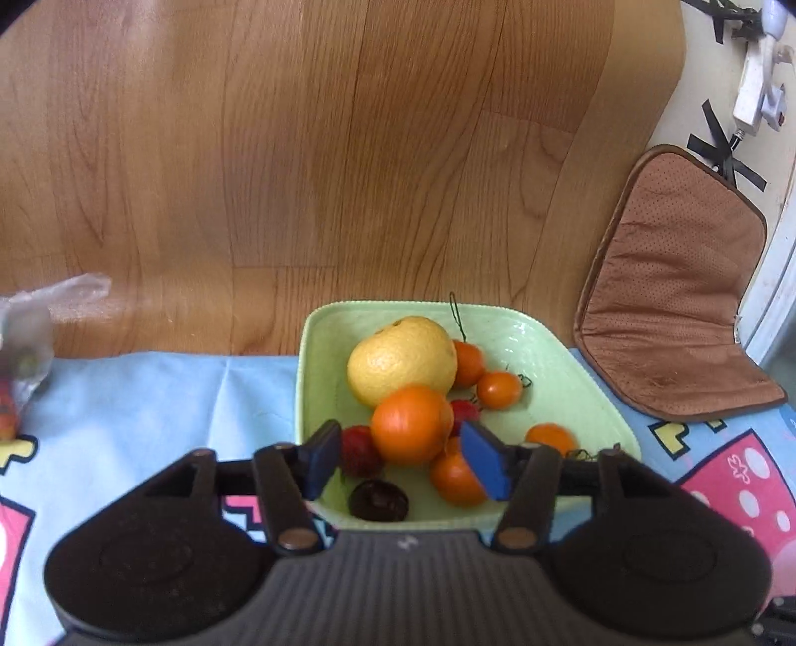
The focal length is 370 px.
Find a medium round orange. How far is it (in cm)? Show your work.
Pixel: (410, 423)
Endpoints: (391, 463), (430, 389)
Size in the image = √((430 − 391)² + (463 − 389)²) = 84 px
Actual size ≈ 3.9 cm
Depth = focal length × actual size ÷ size in the image = 370 × 3.9 ÷ 84 = 17.2 cm
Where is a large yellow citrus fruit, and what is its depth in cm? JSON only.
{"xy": [400, 360], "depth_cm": 20.2}
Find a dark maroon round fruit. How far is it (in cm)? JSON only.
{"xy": [377, 500], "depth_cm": 15.6}
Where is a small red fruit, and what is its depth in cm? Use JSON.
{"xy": [358, 449], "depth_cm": 17.1}
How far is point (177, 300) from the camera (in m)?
0.273
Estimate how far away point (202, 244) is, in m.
0.259
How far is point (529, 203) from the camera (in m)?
0.293
